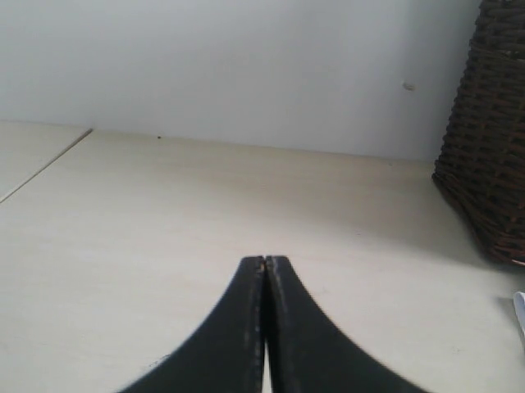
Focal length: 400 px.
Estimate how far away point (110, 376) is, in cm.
31.2
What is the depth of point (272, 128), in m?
0.690
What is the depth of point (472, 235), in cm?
50.4
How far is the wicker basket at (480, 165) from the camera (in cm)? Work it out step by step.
Actual span ≈ 28.4 cm
Edge pixels: (479, 17), (479, 243)
Span in pixels = 243 − 17 = 226 px
Depth = focal length × actual span / span in pixels = 400 × 28.4 / 226 = 50.3 cm
